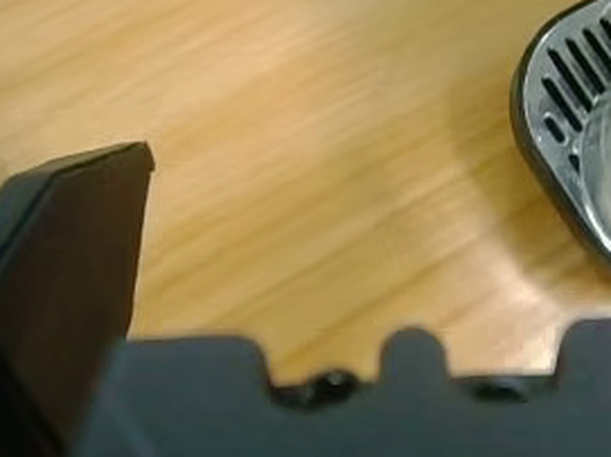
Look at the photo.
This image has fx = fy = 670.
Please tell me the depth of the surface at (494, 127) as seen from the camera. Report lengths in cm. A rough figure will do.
19 centimeters
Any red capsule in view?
nope
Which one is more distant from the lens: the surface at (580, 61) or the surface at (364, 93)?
the surface at (364, 93)
